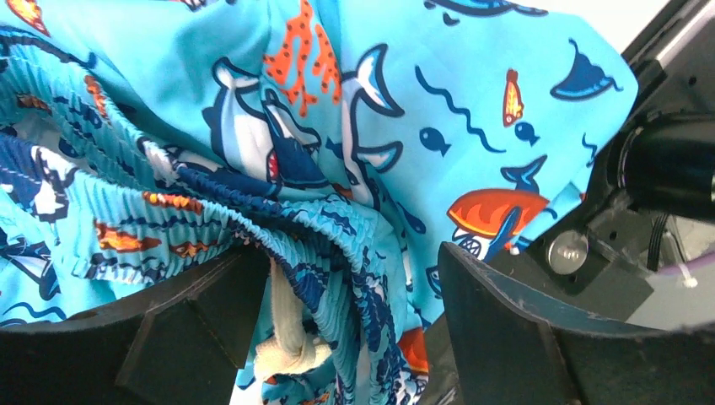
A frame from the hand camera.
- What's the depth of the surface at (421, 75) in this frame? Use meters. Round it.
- 0.15 m.
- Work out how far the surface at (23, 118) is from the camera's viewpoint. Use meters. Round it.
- 0.12 m.
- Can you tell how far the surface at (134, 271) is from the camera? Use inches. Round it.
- 5 in.
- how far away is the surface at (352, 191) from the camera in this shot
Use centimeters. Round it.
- 16 cm.
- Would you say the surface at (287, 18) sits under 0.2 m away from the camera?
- Yes.
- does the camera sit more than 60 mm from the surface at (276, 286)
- Yes.
